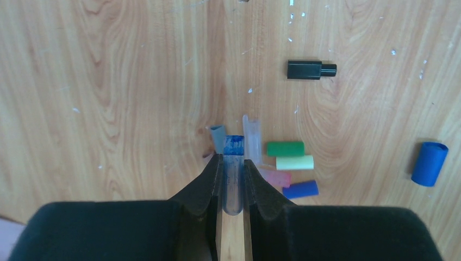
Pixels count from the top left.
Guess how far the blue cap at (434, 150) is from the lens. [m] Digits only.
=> 0.165
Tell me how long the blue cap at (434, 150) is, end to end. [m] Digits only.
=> 0.033
